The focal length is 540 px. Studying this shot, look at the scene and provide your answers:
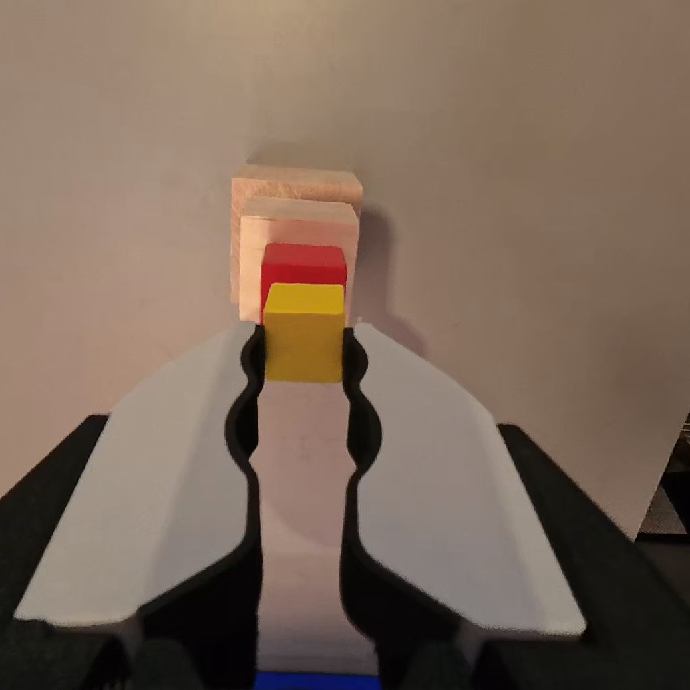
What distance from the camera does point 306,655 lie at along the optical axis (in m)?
0.388

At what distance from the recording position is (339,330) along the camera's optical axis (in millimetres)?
131

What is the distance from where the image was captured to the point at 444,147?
252 millimetres

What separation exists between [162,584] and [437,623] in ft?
0.112

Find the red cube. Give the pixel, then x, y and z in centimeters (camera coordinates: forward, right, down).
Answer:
(302, 263), at (15.2, -1.2, -2.2)

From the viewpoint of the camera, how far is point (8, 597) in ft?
0.198

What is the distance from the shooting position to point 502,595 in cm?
6.7

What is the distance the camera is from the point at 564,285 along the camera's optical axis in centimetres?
28.3

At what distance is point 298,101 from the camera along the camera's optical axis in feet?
0.788

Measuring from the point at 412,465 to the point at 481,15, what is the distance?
0.218 meters

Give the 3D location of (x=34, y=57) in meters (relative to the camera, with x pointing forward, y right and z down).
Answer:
(0.225, -0.133, -0.121)

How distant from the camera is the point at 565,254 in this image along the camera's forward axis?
0.277m

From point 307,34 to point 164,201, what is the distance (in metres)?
0.096

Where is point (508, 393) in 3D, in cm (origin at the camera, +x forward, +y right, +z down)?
(30.7, 9.0, 2.8)

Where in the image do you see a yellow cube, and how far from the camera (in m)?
(303, 333), 0.131 m
